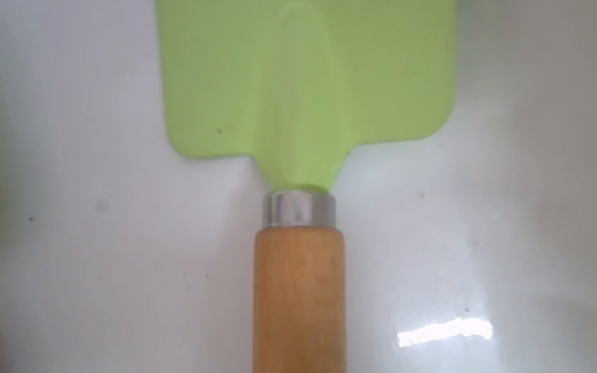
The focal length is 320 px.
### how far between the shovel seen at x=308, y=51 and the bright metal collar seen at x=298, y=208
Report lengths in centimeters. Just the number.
3.5

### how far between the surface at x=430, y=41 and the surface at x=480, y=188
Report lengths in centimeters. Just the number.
3.6

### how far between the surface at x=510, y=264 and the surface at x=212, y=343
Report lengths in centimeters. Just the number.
8.5

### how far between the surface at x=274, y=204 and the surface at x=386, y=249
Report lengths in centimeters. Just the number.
3.3

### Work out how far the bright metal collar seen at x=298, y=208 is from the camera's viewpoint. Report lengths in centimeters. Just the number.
7.6

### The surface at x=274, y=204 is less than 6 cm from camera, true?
no

